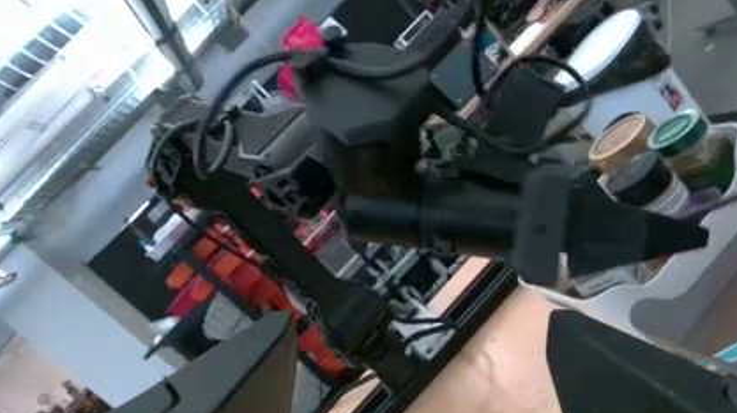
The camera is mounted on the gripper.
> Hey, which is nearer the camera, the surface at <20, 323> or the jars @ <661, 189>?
the jars @ <661, 189>
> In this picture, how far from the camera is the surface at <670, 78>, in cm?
~216.5 centimeters
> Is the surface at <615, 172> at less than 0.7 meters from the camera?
yep
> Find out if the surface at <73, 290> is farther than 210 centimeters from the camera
yep
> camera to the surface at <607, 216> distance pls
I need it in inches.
~12.3 inches
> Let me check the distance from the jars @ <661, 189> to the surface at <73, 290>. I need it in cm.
~507.0 centimeters
